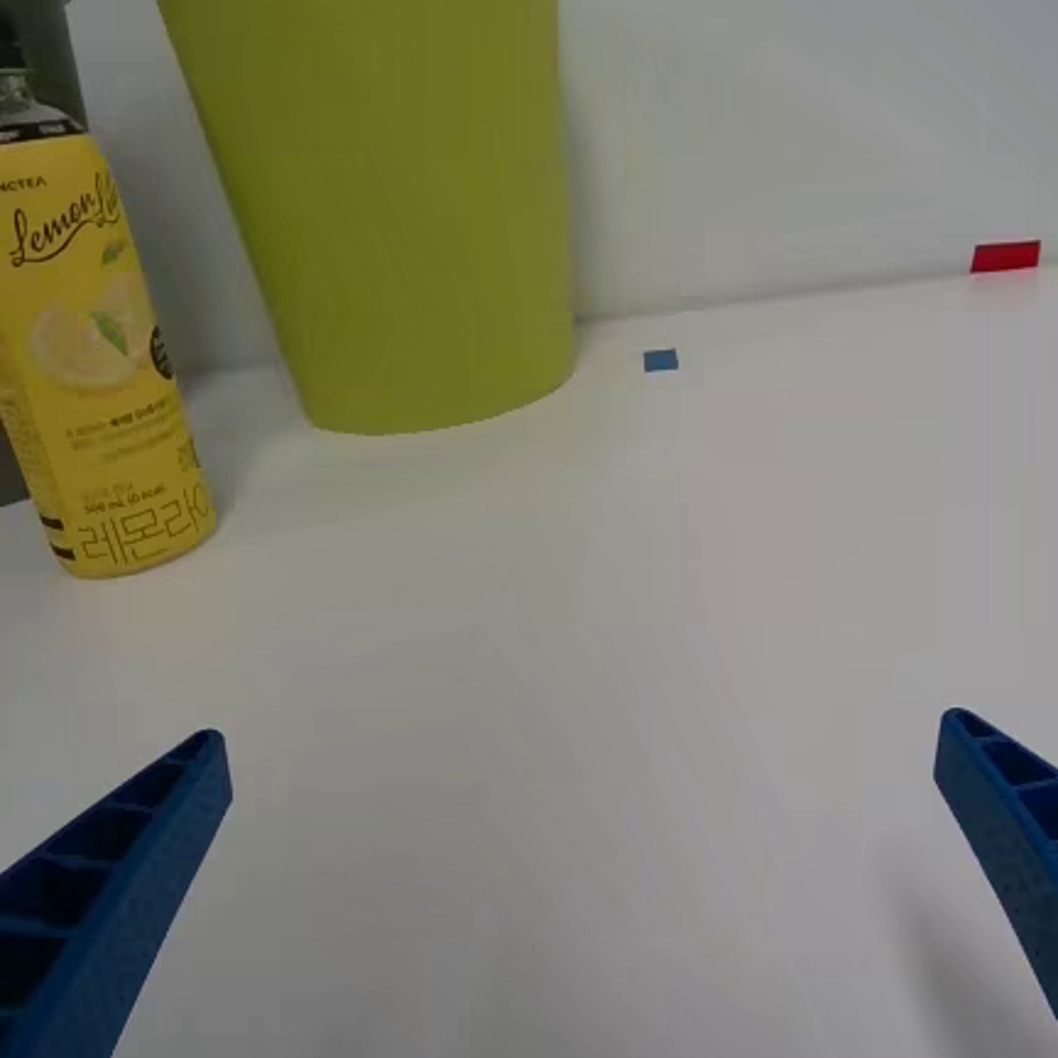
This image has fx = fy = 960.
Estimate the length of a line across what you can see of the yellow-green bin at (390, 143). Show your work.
True span ≈ 16.7 cm
Edge pixels: (224, 179), (564, 162)
Span in the image = sqrt((564 - 224)^2 + (179 - 162)^2) = 340 px
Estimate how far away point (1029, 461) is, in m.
0.37
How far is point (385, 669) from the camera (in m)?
0.29
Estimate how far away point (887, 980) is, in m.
0.18
